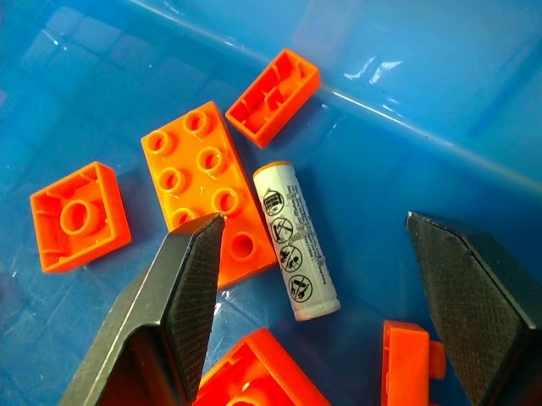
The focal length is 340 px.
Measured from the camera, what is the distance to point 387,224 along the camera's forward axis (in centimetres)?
11.1

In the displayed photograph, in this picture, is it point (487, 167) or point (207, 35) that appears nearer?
point (487, 167)

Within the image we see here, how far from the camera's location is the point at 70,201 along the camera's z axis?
0.132 meters

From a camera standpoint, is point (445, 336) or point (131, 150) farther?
point (131, 150)

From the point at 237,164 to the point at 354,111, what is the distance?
4.7 centimetres

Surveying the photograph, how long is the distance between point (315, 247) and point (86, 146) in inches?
4.55

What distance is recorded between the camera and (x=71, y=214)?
5.16 inches

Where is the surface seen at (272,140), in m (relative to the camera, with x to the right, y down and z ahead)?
(0.002, -0.024, 0.127)

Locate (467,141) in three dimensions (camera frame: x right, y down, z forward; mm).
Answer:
(65, -20, 108)

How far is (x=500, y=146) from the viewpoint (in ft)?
0.337

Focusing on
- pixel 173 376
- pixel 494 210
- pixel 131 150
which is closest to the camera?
pixel 173 376

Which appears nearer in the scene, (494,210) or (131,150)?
(494,210)

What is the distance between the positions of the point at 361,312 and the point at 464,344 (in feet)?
0.121

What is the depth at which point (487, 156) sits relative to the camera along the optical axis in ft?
0.346

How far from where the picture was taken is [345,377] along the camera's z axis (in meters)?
0.103

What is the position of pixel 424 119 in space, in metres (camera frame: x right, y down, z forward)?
(0.053, -0.028, 0.113)

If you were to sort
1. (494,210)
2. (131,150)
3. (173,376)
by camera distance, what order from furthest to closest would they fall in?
(131,150), (494,210), (173,376)

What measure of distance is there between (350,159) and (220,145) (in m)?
0.047

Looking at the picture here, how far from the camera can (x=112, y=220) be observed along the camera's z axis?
0.123 metres

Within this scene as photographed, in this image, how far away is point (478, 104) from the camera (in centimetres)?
10.1

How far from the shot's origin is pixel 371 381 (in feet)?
0.332

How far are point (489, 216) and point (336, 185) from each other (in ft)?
0.159
